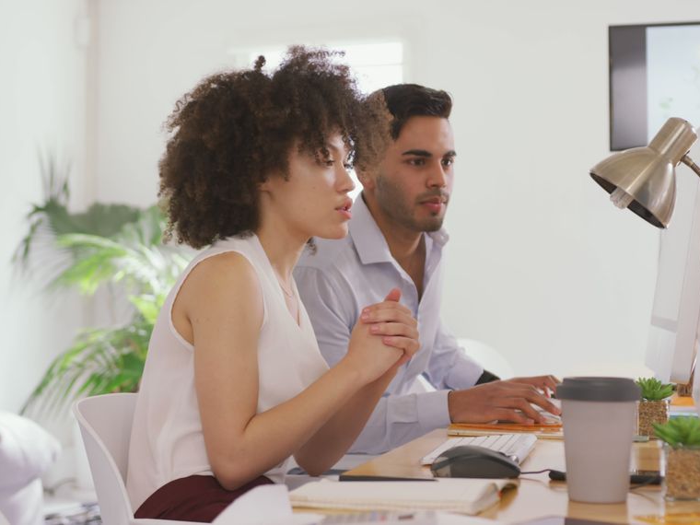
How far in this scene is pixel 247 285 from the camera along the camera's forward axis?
1509 mm

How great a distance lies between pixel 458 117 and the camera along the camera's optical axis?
5138 millimetres

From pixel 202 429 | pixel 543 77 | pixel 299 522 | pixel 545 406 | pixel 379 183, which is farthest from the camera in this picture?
pixel 543 77

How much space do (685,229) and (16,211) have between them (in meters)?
4.05

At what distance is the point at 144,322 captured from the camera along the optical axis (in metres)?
4.70

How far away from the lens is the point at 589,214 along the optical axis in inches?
195

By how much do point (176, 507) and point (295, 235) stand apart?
20.5 inches

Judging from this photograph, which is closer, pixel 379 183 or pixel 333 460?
pixel 333 460

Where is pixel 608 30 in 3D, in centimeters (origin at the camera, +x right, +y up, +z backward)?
(129, 116, -493)

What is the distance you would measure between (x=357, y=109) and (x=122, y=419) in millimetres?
696

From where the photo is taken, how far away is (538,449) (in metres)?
1.55

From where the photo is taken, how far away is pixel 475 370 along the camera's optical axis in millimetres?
2767

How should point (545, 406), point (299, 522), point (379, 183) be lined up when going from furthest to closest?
point (379, 183) → point (545, 406) → point (299, 522)

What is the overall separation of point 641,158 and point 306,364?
0.63 meters

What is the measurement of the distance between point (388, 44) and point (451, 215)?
976 mm

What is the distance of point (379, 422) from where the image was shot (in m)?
2.05

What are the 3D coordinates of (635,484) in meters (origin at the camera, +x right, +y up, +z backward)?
(0.34, -0.27, -1.19)

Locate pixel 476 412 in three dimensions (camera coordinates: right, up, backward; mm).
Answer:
(242, -286, -1892)

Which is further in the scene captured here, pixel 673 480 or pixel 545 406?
pixel 545 406

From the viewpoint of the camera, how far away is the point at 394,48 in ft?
17.2

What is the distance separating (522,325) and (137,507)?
3.70 m

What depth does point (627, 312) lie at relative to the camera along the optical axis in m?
4.92

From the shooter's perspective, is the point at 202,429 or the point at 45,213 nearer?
the point at 202,429
